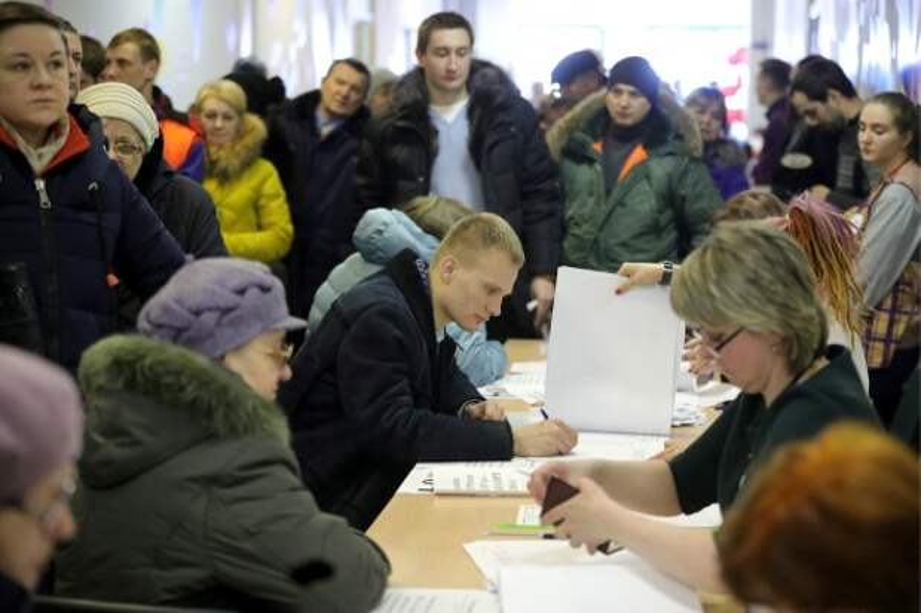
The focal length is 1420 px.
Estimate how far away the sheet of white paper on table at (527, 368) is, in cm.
472.3
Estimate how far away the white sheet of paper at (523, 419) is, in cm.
359.2
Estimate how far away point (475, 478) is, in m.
2.998
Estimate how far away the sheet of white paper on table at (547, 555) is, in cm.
247.7
